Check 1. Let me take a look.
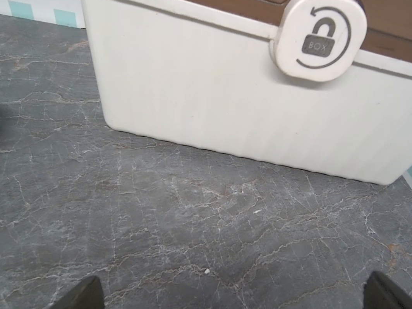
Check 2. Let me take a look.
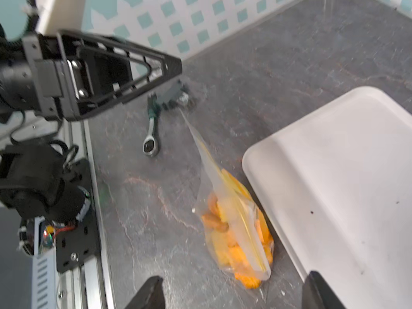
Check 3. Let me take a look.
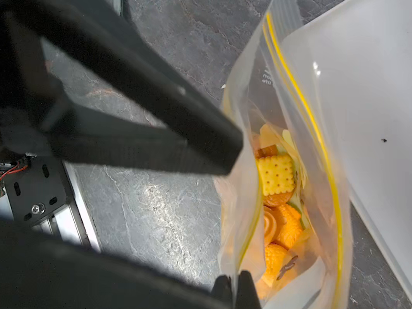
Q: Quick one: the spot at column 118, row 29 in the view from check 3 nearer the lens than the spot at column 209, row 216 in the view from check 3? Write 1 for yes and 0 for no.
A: 1
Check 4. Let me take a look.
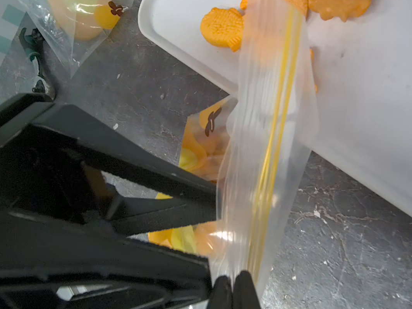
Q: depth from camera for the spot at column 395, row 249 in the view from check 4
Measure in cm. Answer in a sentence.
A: The camera is 15.9 centimetres from the spot at column 395, row 249 in the view from check 4.
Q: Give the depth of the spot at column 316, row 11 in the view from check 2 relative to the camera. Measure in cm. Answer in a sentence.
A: Its depth is about 59.1 centimetres.
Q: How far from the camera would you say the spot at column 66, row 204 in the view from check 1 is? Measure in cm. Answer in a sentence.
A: That's 21.1 centimetres.
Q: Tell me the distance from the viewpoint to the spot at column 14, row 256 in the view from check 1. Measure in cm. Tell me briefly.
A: Around 18.2 centimetres.
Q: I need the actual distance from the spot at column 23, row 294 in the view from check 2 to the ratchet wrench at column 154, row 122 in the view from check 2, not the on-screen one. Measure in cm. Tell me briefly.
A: Estimated: 34.0 centimetres.
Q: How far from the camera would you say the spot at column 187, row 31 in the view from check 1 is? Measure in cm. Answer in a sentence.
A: The camera is 18.1 centimetres from the spot at column 187, row 31 in the view from check 1.
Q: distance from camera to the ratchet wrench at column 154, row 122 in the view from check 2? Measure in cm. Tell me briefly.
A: 54.6 centimetres.
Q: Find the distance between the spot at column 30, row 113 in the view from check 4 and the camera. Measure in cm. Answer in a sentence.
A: It's 11.5 centimetres away.
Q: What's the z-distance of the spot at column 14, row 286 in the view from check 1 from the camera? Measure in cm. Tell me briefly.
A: Estimated at 17.1 centimetres.
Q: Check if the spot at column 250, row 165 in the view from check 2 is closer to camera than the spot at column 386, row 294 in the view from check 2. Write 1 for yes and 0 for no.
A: 0
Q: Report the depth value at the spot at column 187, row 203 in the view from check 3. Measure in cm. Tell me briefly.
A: Approximately 28.4 centimetres.
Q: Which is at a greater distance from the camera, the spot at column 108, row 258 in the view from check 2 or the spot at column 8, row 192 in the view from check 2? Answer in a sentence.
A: The spot at column 108, row 258 in the view from check 2 sits farther back.
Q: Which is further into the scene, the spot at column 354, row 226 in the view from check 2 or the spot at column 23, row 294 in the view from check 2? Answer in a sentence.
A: I think the spot at column 23, row 294 in the view from check 2.
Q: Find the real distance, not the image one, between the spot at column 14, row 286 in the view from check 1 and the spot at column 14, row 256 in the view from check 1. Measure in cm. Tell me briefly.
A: Roughly 1.9 centimetres in a straight line.
